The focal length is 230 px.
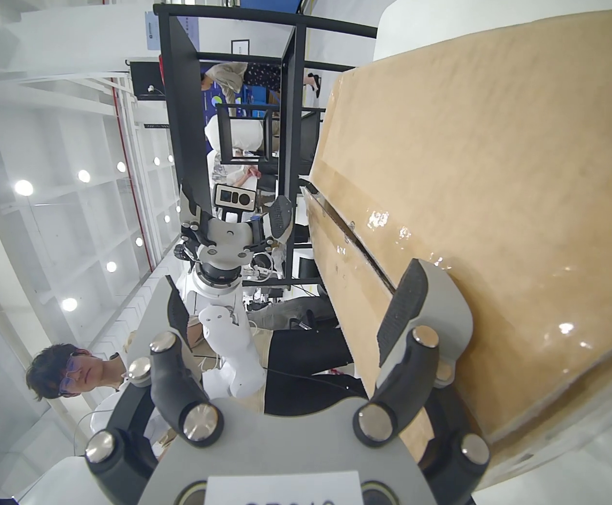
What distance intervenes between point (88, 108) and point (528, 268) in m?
5.19

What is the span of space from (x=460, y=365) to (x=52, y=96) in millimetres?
4834

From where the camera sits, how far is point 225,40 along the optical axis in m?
2.64

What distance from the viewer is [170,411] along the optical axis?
0.199 feet

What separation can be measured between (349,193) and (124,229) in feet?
17.31

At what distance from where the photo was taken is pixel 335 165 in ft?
0.72

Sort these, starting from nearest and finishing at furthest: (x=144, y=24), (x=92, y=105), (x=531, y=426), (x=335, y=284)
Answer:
(x=531, y=426) → (x=335, y=284) → (x=144, y=24) → (x=92, y=105)

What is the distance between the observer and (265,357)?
776mm

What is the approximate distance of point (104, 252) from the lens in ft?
12.60

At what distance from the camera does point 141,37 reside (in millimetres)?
2428

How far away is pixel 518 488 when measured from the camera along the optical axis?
214 mm

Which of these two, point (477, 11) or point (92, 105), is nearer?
point (477, 11)

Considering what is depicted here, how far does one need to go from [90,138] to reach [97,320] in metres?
2.99

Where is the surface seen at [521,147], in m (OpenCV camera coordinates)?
(0.064, -0.031, 0.066)

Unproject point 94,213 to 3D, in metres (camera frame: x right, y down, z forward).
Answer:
(-3.514, -0.631, 3.712)

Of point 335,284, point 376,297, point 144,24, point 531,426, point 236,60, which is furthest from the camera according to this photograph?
point 144,24

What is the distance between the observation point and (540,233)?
6.0 centimetres

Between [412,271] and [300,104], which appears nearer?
[412,271]

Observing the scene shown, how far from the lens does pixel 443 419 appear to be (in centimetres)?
7.1

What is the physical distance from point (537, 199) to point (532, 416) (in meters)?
0.06

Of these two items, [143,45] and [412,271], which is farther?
[143,45]

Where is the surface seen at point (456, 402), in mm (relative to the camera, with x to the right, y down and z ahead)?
(48, 48, 74)

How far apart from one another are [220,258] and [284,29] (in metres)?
3.67
